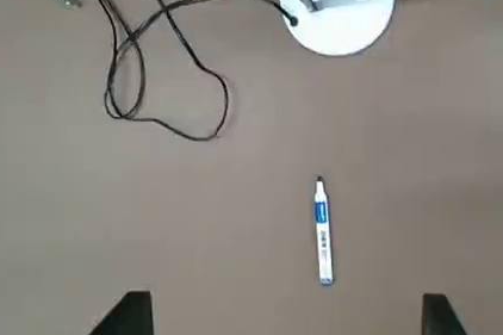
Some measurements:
[request] On which side, left or right, of the fingers is the marker?
[reply] Confirmed: right.
[request] How far does the hand need to go straight ahead to be even with the marker? (in centimeters) Roughly is fine.
[reply] Approximately 42cm.
